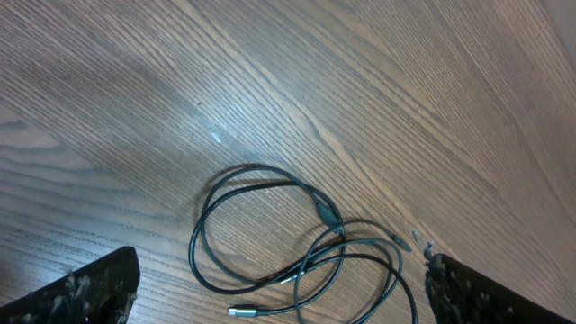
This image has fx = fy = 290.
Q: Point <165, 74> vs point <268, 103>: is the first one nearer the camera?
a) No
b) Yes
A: b)
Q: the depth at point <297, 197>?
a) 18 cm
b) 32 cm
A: b)
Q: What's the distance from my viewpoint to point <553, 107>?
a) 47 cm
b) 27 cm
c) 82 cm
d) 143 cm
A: a)
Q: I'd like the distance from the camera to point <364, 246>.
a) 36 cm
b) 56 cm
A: a)
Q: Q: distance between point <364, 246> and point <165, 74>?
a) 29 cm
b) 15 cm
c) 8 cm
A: a)
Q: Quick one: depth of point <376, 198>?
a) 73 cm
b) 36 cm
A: b)
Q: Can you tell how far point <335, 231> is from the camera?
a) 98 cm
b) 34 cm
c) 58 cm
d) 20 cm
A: b)
